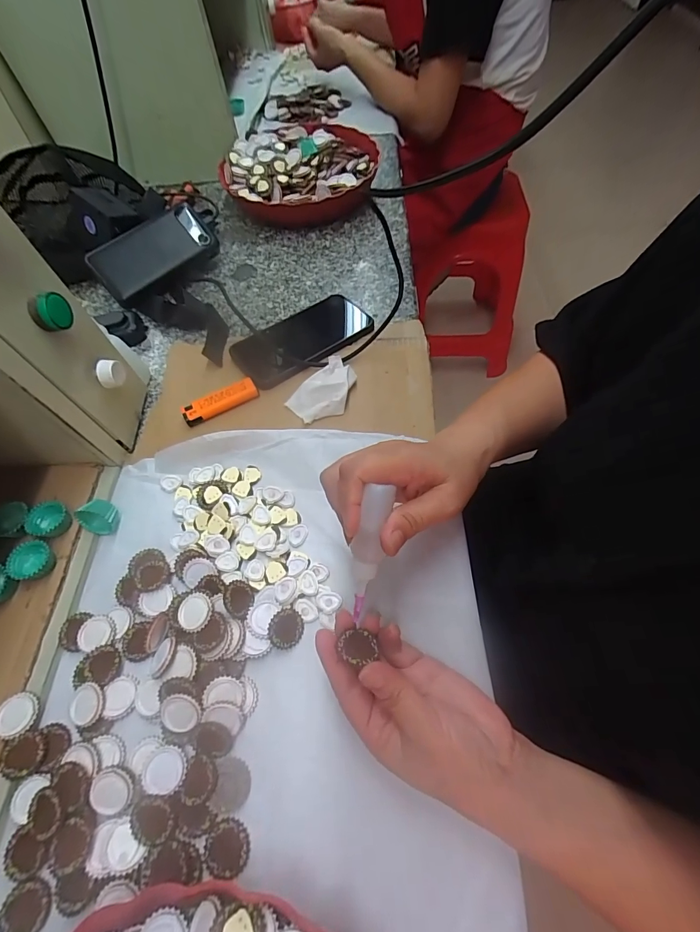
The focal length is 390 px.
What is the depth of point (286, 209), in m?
0.578
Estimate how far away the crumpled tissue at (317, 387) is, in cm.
40.9
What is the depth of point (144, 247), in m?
0.498
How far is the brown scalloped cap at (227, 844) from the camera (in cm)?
24.6
